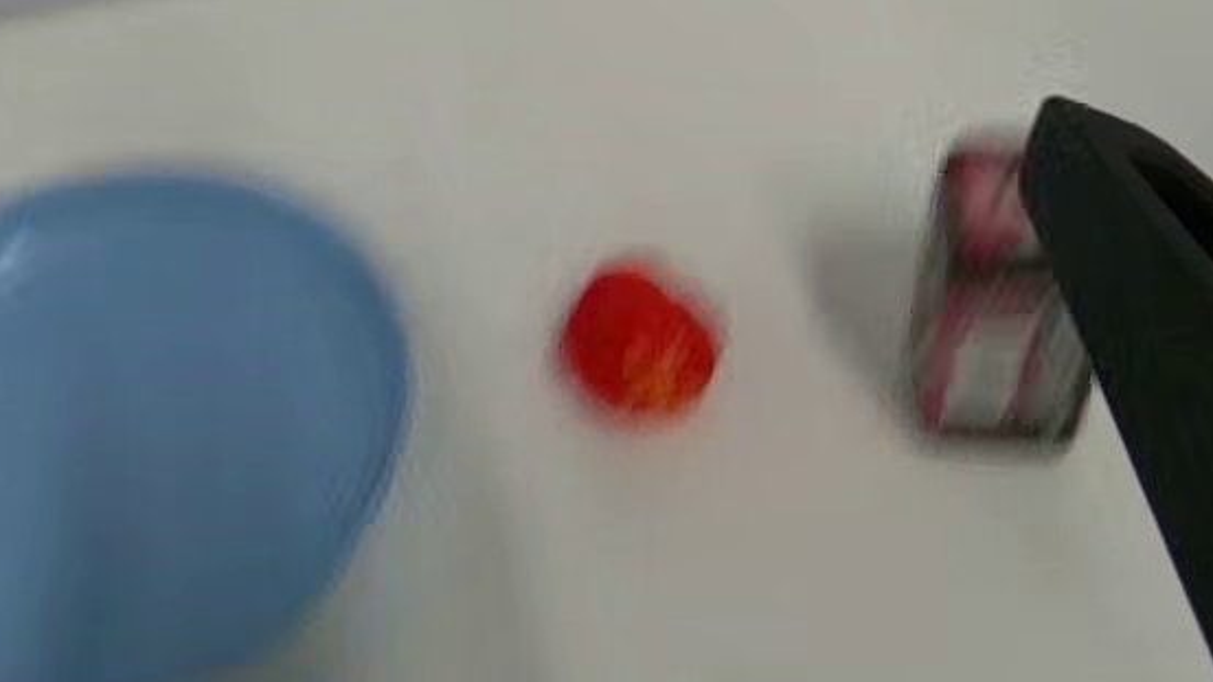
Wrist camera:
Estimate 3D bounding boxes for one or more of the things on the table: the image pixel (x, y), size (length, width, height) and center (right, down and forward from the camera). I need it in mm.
- red ball: [635, 345]; [41, 28, 37]; [8, 4, 411] mm

